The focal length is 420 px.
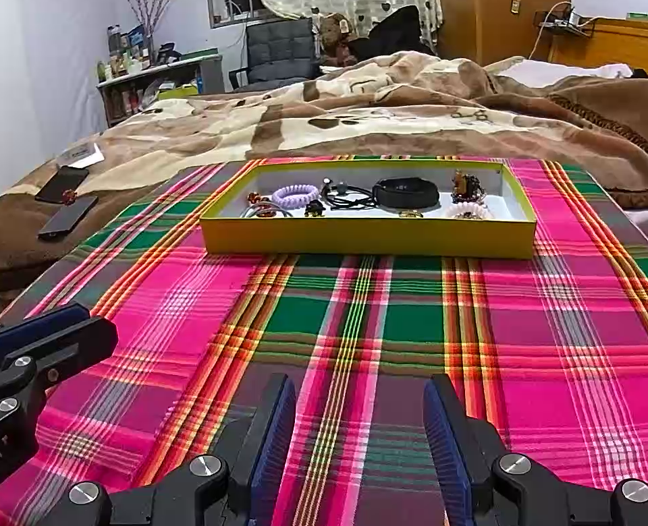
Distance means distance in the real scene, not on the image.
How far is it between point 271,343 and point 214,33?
285.1 cm

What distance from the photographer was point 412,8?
2310 mm

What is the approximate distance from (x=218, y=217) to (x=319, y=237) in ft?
0.36

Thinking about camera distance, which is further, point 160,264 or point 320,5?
point 320,5

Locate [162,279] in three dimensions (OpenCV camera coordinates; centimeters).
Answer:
(-13.7, 1.3, 33.3)

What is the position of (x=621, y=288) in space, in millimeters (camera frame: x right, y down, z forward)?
(221, 17, 253)

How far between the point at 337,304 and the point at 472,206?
161 millimetres

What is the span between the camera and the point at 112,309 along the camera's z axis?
30.1 cm

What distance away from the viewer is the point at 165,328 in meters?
0.28

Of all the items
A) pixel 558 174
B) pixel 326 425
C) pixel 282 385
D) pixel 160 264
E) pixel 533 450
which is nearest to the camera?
pixel 282 385

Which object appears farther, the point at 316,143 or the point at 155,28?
the point at 155,28

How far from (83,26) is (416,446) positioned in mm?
2797

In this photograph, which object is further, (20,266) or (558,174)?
(20,266)

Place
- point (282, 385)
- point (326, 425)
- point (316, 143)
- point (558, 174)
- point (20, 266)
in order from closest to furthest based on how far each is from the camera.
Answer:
point (282, 385) < point (326, 425) < point (558, 174) < point (20, 266) < point (316, 143)

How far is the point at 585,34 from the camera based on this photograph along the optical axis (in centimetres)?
142.7

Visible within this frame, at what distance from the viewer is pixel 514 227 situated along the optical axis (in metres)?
0.29

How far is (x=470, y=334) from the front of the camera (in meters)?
0.24

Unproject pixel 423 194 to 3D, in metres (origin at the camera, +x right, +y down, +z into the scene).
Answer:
(0.095, -0.066, 0.388)

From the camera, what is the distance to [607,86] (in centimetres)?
79.3

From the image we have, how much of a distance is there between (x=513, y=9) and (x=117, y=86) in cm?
238.0

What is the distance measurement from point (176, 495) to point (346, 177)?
1.357ft

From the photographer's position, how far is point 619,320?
0.23m

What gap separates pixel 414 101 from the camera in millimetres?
1155
